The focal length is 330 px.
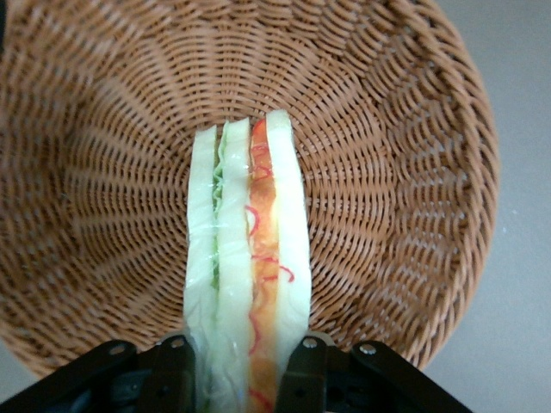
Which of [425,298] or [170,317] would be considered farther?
[170,317]

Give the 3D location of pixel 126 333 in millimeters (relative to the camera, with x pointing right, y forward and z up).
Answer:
(-101, 222, -82)

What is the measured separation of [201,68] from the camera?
20.3cm

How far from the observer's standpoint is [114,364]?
0.338ft

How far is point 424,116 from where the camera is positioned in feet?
0.602

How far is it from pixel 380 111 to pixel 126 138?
6.31 inches

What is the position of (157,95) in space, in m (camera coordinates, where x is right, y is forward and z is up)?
(-0.074, 0.205, 0.071)

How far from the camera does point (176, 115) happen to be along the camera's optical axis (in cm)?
20.8

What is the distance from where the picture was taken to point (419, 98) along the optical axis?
0.180 metres

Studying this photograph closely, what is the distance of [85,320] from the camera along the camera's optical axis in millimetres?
212

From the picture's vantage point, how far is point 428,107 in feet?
0.590

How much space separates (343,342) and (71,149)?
0.705 ft

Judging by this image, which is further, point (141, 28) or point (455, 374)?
point (455, 374)

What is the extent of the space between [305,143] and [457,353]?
192 millimetres

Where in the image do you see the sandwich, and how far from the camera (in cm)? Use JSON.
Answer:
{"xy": [250, 258], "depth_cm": 12.2}

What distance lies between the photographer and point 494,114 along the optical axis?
0.222m

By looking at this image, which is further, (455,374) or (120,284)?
(455,374)
